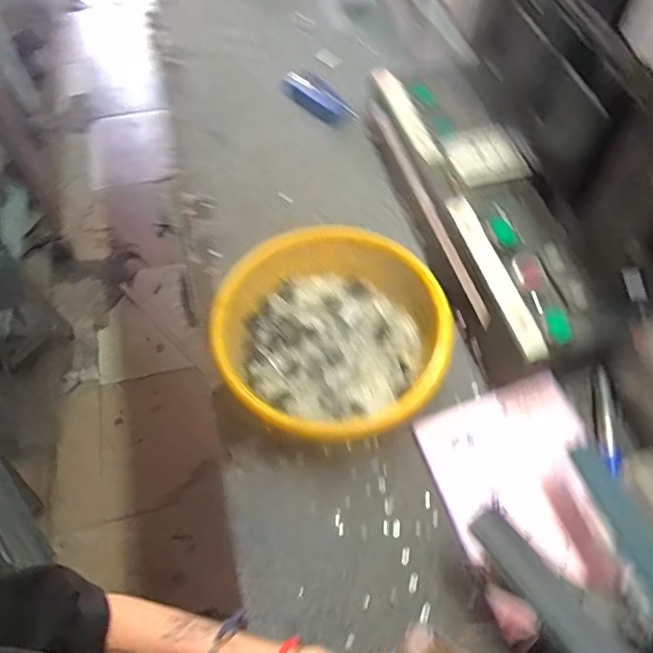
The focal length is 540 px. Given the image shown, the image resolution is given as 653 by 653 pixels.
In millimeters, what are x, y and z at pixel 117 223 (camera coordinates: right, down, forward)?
(-715, -352, 1849)

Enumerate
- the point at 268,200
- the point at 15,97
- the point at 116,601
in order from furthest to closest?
the point at 15,97 → the point at 268,200 → the point at 116,601

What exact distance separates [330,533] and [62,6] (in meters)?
2.540

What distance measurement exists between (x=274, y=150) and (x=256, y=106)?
0.254ft

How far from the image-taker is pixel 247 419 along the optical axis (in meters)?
0.551

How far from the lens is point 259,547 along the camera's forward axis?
48.7 cm

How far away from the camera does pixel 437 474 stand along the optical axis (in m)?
0.529

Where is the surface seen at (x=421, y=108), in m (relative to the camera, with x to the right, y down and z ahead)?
(0.125, -0.287, 0.710)

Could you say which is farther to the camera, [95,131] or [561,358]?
[95,131]

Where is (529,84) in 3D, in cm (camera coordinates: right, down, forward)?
(22.9, -27.3, 60.9)

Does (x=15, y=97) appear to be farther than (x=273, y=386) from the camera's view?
Yes

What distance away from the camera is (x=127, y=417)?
1.496 metres

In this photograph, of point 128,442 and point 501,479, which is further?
point 128,442

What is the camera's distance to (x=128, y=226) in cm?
178.9

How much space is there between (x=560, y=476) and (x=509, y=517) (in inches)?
2.57

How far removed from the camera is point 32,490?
1209mm

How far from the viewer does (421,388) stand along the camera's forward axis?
50.1cm

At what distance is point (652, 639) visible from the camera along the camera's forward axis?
0.424 meters

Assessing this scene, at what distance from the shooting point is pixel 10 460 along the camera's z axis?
1.171 metres

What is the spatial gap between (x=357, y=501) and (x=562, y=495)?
0.647ft

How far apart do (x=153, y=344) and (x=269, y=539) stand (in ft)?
4.207

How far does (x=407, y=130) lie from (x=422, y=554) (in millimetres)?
479

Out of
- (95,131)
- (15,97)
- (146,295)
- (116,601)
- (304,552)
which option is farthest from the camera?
(95,131)
